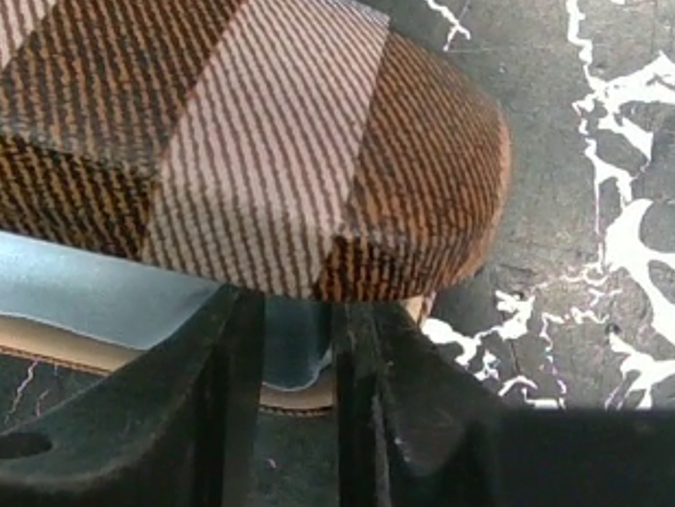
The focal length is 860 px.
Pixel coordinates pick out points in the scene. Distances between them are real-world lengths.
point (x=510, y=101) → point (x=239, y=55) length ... 6.5 centimeters.
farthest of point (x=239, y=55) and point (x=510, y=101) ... Point (x=510, y=101).
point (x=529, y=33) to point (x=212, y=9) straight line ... 6.4 centimeters.
